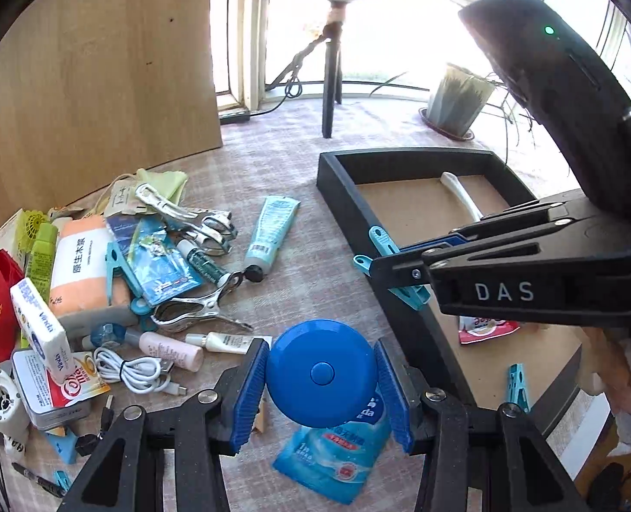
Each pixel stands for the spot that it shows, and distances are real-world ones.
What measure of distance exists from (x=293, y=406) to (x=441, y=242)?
0.10 metres

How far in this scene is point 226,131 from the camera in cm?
36.9

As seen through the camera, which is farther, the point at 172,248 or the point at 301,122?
the point at 301,122

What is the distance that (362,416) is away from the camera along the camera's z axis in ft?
0.54

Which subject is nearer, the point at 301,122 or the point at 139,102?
the point at 139,102

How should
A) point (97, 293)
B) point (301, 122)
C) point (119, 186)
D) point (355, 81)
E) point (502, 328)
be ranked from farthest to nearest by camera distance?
point (355, 81)
point (301, 122)
point (119, 186)
point (502, 328)
point (97, 293)

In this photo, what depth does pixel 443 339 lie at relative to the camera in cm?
16.3

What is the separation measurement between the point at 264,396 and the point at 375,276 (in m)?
0.12

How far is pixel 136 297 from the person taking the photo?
0.581 feet

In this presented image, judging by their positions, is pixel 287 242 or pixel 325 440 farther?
pixel 287 242

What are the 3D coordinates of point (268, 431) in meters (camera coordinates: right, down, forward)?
(-0.035, 0.126, 0.159)

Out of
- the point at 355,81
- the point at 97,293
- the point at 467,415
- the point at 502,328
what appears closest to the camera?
the point at 467,415

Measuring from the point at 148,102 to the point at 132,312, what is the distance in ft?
0.86

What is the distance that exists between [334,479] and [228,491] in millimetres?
79

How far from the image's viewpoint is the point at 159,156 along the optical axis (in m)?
0.30

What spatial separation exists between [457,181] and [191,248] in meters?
0.34

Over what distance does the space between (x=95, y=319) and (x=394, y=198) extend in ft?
1.09

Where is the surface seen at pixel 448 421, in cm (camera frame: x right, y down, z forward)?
(3.8, 4.6, 5.7)

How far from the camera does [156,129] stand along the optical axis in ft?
0.91

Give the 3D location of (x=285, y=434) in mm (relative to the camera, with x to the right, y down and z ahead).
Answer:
(-23, 128, 159)

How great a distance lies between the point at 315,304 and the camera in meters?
0.22

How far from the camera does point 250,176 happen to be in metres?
0.31

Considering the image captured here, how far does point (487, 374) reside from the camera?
192mm
